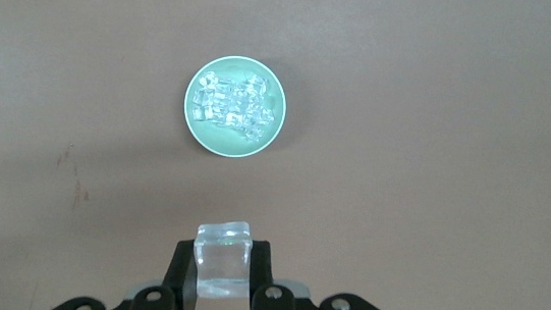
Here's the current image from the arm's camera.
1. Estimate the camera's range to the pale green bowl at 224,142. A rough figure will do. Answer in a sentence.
The pale green bowl at 224,142 has a depth from the camera of 55 cm.
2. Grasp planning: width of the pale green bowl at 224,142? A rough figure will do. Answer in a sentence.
For the pale green bowl at 224,142, the width is 14 cm.
